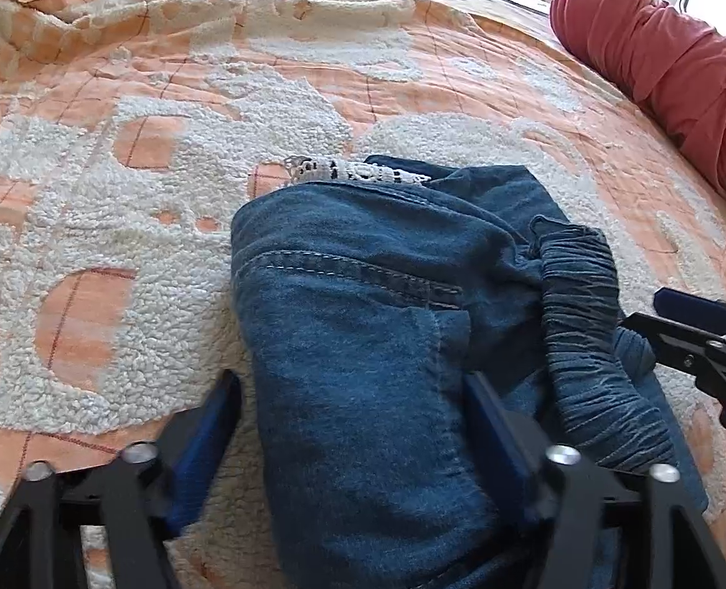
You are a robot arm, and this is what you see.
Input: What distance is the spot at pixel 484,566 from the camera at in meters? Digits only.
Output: 0.067
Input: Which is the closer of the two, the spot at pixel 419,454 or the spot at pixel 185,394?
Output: spot at pixel 419,454
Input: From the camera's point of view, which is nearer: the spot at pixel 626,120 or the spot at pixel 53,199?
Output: spot at pixel 53,199
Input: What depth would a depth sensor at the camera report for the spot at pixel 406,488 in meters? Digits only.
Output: 0.077
